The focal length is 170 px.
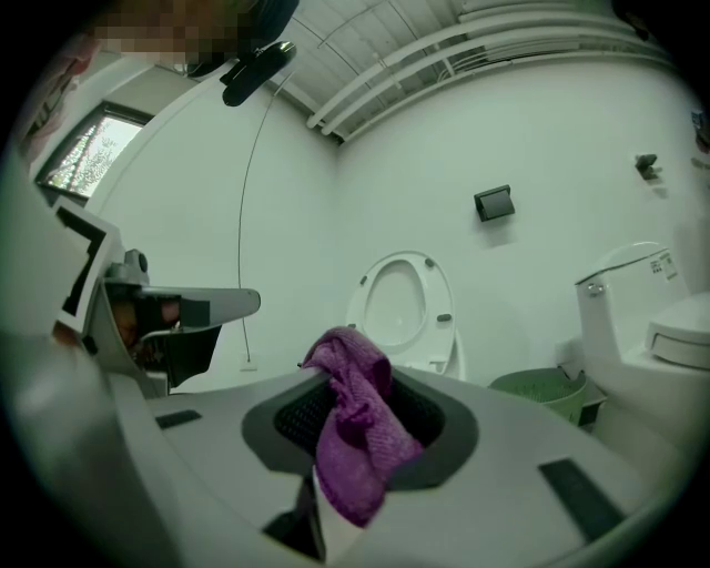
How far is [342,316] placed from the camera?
1.135 m

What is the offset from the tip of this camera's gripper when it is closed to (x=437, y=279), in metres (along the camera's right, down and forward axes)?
(0.232, -0.067, 0.362)

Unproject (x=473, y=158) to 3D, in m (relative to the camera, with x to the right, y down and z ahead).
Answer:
(0.646, -0.725, 0.725)

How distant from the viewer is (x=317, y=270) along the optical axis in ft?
3.774

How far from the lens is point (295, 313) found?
0.953 m

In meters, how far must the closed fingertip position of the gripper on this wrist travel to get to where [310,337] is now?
0.984

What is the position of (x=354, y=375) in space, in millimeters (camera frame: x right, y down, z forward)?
(-4, 51, 86)

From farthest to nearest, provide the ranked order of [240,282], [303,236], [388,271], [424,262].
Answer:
[303,236]
[240,282]
[388,271]
[424,262]

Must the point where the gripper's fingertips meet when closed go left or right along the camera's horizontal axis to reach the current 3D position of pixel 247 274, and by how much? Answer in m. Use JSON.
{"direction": "left", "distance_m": 0.577}

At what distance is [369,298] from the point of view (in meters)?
0.618

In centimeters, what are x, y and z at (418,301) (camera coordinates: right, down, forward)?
(18.1, 5.5, 50.8)

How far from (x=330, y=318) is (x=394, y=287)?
2.262 feet

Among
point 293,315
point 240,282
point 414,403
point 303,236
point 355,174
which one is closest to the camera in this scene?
point 414,403

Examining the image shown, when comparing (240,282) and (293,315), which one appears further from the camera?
(293,315)

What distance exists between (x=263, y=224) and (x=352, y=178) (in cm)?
90.6

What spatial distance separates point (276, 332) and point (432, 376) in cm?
92.7

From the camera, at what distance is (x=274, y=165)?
98.6cm

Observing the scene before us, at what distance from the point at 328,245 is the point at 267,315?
0.699 metres

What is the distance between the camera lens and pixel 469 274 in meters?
0.702

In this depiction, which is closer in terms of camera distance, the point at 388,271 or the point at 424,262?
the point at 424,262

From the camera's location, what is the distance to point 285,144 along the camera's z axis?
1090 millimetres

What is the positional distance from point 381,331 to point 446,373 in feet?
0.766

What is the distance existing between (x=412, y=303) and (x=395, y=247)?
533 millimetres

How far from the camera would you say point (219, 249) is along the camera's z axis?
2.189 feet

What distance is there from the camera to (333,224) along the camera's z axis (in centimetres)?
136.8

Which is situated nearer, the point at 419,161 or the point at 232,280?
the point at 232,280

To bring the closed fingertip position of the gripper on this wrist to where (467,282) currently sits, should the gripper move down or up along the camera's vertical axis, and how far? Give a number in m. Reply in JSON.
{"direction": "up", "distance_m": 0.059}
